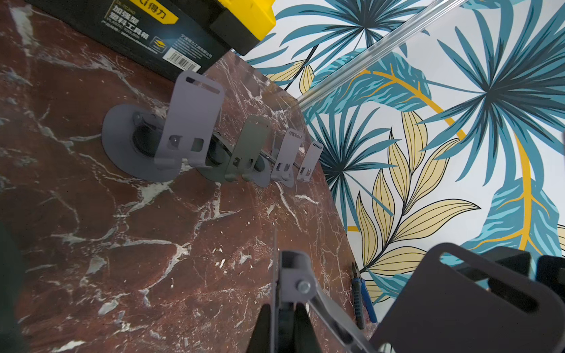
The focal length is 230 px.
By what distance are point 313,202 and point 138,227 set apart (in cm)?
42.2

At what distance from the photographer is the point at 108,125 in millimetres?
222

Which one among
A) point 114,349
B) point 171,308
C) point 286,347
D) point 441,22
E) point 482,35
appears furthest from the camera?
point 441,22

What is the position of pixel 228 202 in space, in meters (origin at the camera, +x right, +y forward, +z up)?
(-0.076, 0.321, -0.035)

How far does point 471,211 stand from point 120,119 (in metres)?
0.74

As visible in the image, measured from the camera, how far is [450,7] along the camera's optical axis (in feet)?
2.04

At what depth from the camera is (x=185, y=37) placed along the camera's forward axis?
26.1 centimetres

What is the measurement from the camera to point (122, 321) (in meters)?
0.17

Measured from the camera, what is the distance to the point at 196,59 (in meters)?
0.29

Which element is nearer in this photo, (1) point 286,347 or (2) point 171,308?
(1) point 286,347

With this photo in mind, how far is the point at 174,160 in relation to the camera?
0.22 metres

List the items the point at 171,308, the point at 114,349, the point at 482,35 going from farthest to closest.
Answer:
1. the point at 482,35
2. the point at 171,308
3. the point at 114,349

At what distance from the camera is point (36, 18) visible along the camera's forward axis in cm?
20.7

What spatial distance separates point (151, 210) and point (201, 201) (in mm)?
63

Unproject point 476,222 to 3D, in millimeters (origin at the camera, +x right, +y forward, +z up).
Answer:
(487, 565, -108)

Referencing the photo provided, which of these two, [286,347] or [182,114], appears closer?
[286,347]

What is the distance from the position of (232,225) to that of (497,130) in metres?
0.67

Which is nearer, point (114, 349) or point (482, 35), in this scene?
point (114, 349)

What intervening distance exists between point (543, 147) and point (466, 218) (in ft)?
0.69

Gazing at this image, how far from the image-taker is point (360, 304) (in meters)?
0.53

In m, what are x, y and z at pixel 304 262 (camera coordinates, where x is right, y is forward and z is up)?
(0.008, 0.084, -0.030)

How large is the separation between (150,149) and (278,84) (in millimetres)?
539

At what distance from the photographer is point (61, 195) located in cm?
17.3
